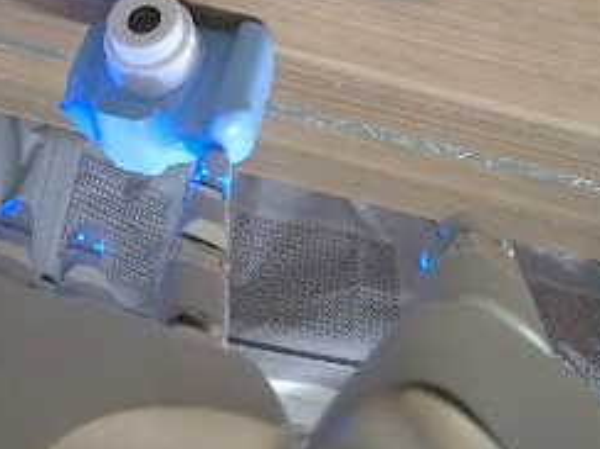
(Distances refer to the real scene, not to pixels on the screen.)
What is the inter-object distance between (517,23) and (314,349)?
41.1 cm

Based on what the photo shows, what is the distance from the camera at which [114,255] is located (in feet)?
1.781

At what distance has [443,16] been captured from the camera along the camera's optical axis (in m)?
0.190

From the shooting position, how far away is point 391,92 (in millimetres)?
268

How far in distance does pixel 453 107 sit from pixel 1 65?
0.906 feet

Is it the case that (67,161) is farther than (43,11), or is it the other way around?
(67,161)

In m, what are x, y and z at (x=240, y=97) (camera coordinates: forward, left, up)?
(0.191, 0.021, 0.041)

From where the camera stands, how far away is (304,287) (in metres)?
0.574

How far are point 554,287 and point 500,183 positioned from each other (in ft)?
0.947

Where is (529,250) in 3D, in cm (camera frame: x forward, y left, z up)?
(67.2, -22.9, -2.1)

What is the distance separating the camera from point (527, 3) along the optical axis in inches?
6.99

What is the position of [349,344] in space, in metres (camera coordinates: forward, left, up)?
(0.567, -0.039, -0.104)

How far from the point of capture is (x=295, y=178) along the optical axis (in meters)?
0.543

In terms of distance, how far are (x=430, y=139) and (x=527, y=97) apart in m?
0.088

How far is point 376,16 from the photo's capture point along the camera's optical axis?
0.195m

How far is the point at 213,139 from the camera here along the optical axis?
0.621ft

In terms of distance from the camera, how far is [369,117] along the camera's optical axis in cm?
31.2

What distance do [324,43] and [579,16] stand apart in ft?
0.263

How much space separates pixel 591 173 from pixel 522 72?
0.145 meters
